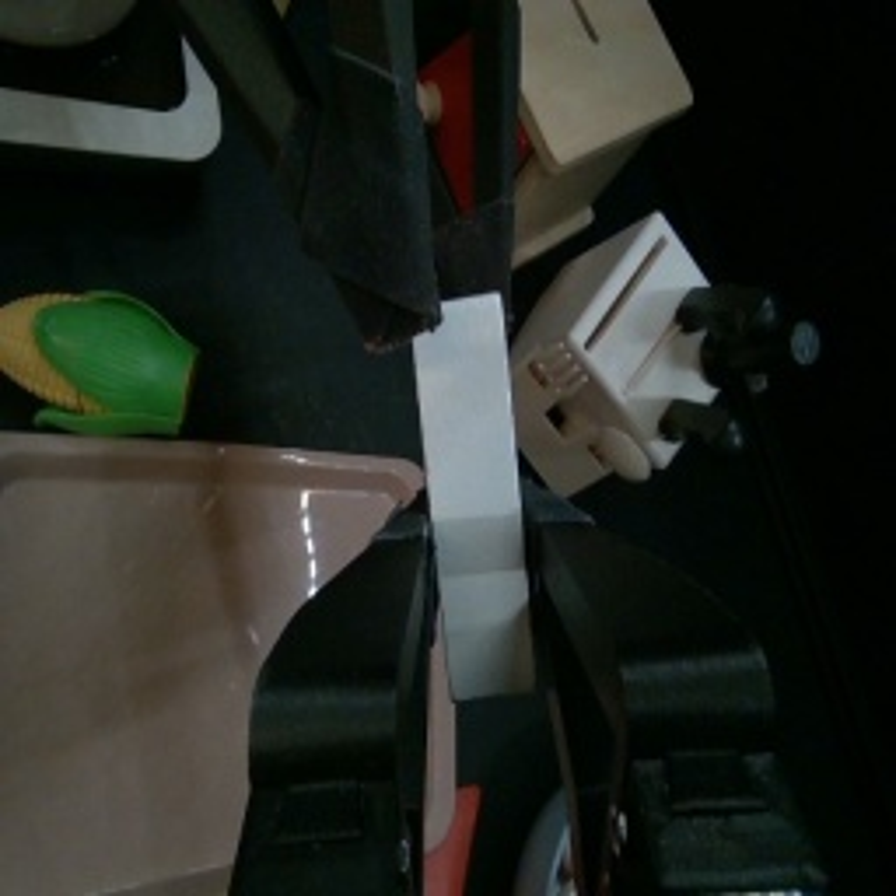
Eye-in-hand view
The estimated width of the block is 0.019 m.
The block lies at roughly 0.118 m from the camera.
